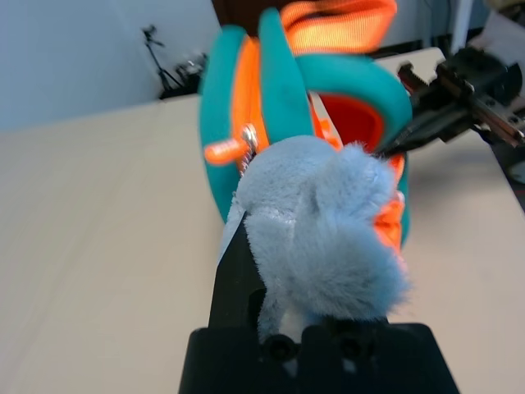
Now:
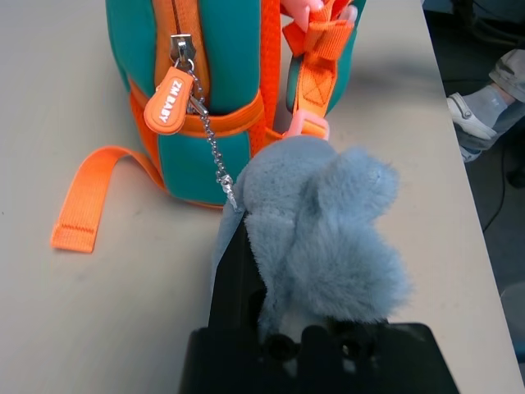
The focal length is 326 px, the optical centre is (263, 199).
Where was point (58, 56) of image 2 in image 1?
[185, 220]
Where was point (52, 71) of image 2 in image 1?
[185, 234]
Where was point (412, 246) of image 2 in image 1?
[500, 336]
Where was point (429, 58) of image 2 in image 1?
[474, 139]
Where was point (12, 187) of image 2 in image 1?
[184, 334]
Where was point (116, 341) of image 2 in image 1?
out of view
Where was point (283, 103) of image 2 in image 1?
hidden
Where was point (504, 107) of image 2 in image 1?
out of view
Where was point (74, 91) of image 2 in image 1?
[202, 247]
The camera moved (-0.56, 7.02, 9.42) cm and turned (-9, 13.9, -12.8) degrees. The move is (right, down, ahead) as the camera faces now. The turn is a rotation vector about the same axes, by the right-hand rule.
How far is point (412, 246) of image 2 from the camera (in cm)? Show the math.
Same point in image 1: (500, 336)
Lens distortion: small
With the camera's turn undone = (500, 336) rotated by (9, -13.9, 12.8) degrees = (363, 300)
Disparity in y = 300 - 246 = 54 px
Pixels from centre = 300 - 199 = 101 px
Depth = (focal length * move down - pixels from centre * move ahead) / disparity = (326 * 7.02 - 101 * 9.42) / 54 = (2288.52 - 951.42) / 54 = 1337.1 / 54 = 24.8 cm
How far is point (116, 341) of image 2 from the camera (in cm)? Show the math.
Same point in image 1: out of view, so can't triangulate
Depth by eye ≈ 18.8 cm
